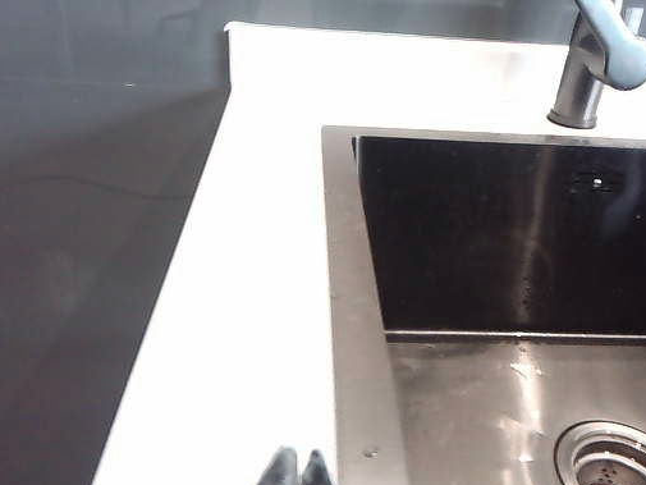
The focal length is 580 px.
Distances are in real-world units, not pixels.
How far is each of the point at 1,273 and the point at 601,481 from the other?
67.3 centimetres

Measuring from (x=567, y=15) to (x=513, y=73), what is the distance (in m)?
0.077

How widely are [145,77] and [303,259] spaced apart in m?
0.381

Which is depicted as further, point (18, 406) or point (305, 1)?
point (18, 406)

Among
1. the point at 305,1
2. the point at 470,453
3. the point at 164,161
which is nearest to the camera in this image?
the point at 470,453

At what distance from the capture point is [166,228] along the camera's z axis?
0.690 m

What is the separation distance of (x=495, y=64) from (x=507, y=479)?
0.393 meters

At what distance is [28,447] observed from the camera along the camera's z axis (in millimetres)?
862

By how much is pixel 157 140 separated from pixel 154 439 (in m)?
0.482

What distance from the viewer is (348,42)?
577 millimetres

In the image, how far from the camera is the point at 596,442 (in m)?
0.478

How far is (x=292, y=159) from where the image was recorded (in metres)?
0.436

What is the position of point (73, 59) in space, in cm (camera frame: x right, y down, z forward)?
(-24.7, -18.2, 59.4)

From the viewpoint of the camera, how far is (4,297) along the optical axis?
730mm

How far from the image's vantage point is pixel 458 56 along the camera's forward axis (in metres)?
0.583

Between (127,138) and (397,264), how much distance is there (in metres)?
0.321

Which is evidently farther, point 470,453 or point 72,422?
point 72,422

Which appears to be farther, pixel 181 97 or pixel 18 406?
pixel 18 406

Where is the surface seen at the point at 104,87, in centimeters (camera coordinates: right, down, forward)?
(-22.2, -15.8, 60.8)

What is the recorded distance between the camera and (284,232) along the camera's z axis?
1.110 ft

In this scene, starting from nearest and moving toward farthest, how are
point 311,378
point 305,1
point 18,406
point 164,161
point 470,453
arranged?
1. point 311,378
2. point 470,453
3. point 305,1
4. point 164,161
5. point 18,406

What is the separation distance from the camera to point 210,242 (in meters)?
0.325

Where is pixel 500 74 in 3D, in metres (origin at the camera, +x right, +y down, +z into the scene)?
(0.184, -0.173, 0.590)
